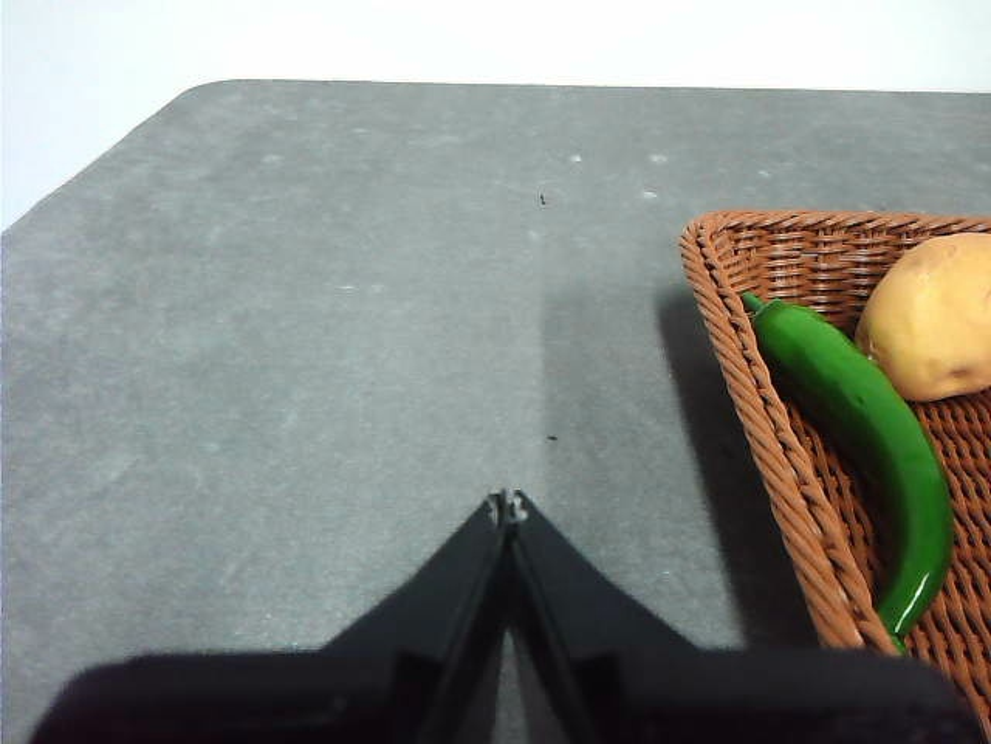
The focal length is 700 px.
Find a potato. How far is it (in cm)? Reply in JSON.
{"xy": [934, 315], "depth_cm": 27.3}
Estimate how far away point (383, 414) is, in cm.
31.3
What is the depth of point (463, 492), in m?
0.277
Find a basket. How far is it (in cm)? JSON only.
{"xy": [744, 403], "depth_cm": 22.7}
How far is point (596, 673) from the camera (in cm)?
6.3
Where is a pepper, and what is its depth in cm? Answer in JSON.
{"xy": [867, 434], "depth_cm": 25.6}
